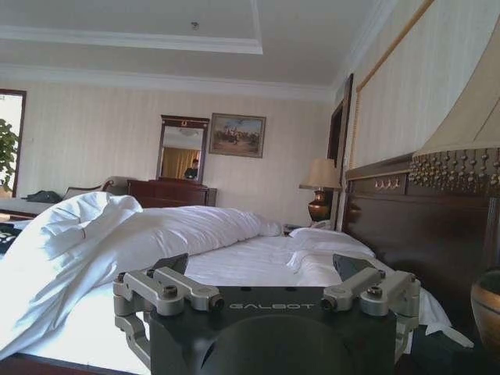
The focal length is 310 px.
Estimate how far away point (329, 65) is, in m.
3.57
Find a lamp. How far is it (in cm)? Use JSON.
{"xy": [323, 179], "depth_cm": 291.2}
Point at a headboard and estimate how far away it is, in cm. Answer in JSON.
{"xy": [438, 236], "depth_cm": 109.6}
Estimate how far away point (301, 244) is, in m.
1.99
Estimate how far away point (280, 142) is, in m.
4.34
